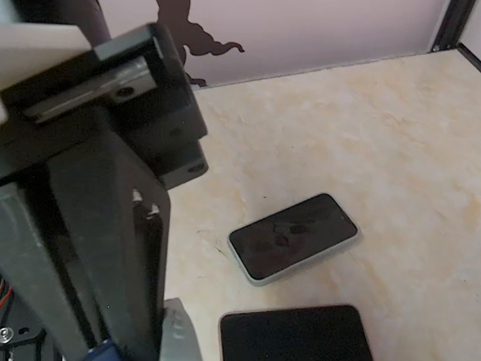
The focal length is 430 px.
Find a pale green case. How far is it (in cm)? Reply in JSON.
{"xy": [293, 237], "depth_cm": 51.1}
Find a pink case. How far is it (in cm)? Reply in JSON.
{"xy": [298, 345], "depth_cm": 42.8}
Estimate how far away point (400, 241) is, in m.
0.521
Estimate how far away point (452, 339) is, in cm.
44.5
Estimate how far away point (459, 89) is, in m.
0.712
